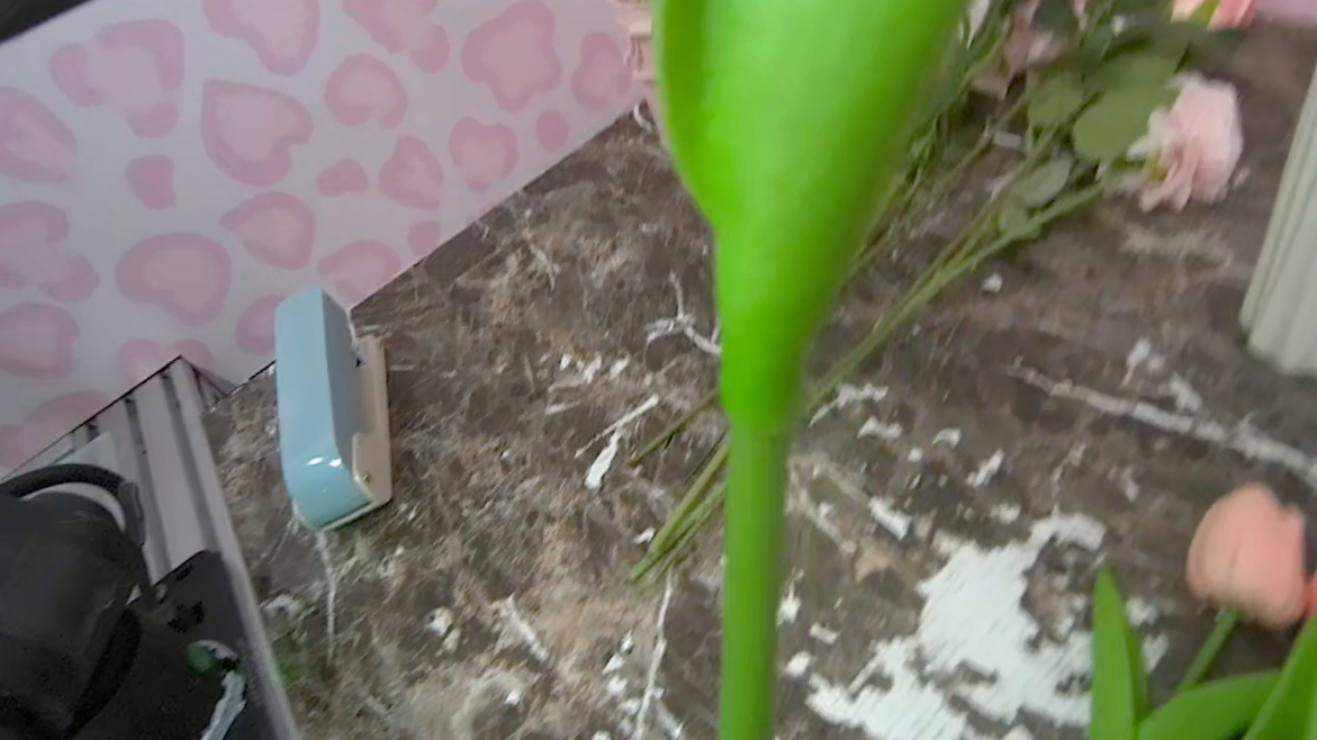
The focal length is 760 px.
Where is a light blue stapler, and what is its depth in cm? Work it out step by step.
Pixel: (332, 377)
Opposite edges: (326, 293), (339, 524)
Size in the image = √((339 - 326)² + (524 - 293)²) = 231 px
Real size ≈ 14.5 cm
Depth = focal length × real size / size in the image = 760 × 14.5 / 231 = 47.7 cm
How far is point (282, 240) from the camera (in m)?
0.605
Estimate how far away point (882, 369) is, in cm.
40.9
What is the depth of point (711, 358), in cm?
44.9
